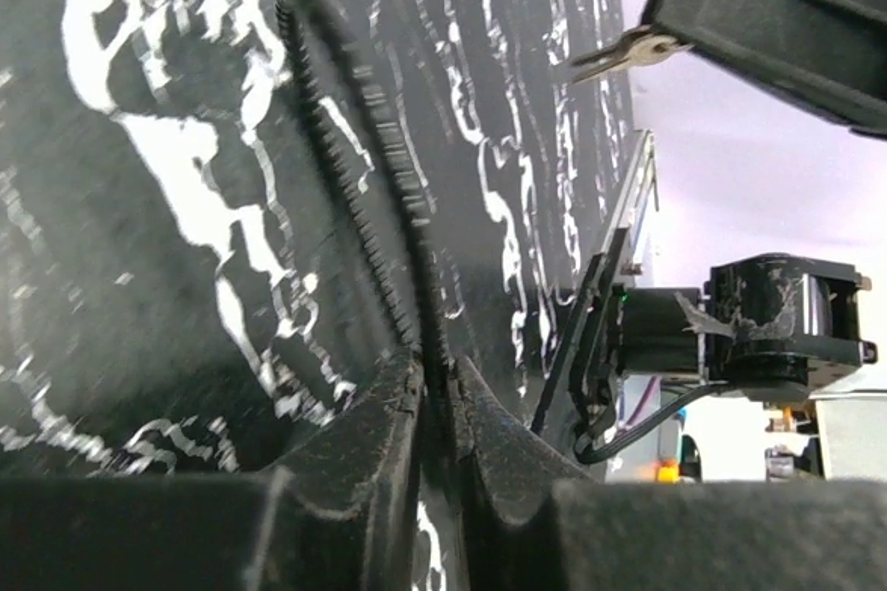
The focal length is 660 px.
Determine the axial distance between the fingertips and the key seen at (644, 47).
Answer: 9.8 centimeters
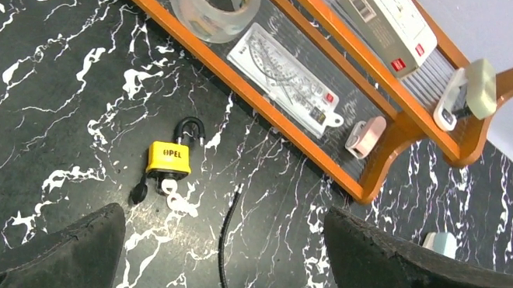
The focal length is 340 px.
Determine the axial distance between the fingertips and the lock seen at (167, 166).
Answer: 16.7 centimeters
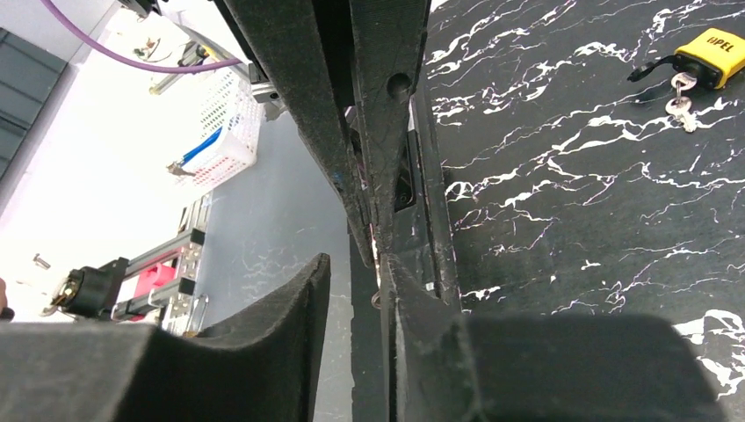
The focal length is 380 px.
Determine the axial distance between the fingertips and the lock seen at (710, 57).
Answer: 24.0 centimeters
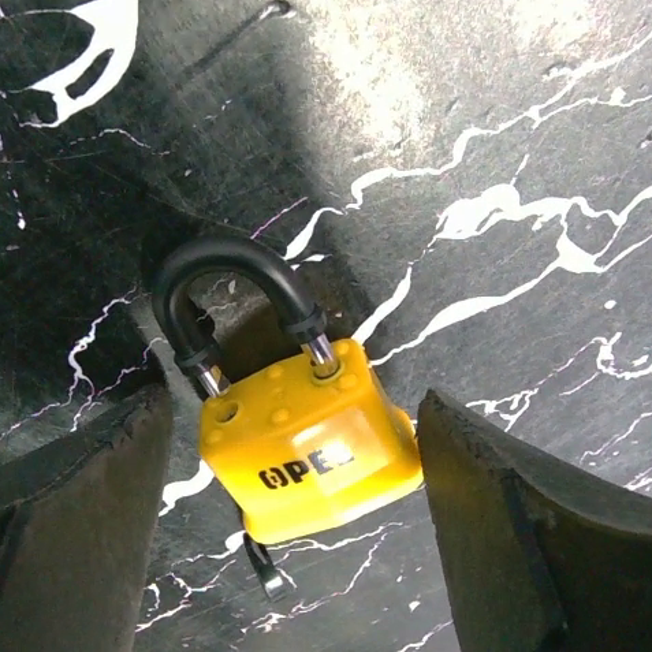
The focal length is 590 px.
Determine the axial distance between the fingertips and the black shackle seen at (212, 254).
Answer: 0.8 centimeters
